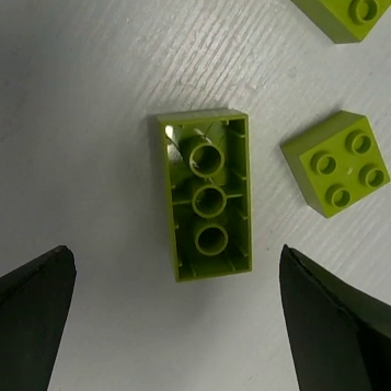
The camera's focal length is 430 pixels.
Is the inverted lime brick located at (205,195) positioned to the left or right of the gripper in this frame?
Right.

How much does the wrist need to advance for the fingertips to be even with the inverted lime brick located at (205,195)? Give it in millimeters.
Roughly 31 millimeters.

